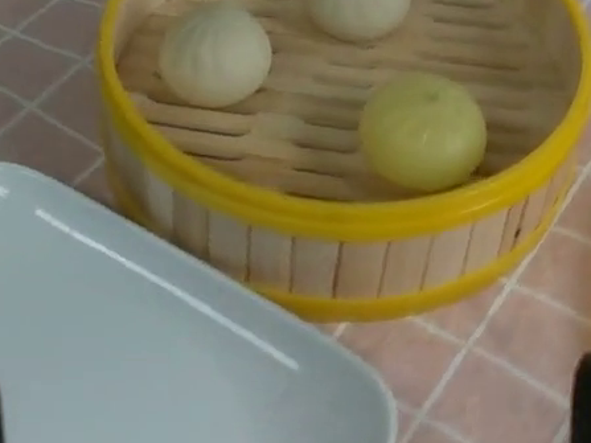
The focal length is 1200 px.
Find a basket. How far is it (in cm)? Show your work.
Pixel: (278, 236)
Edges: (103, 103), (590, 103)
Span in pixels = 590 − 103 = 487 px
Actual span ≈ 20.3 cm
Distance = focal length × actual span / span in pixels = 1200 × 20.3 / 487 = 50.0 cm
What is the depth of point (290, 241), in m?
0.473
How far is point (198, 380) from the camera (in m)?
0.478
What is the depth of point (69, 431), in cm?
46.5
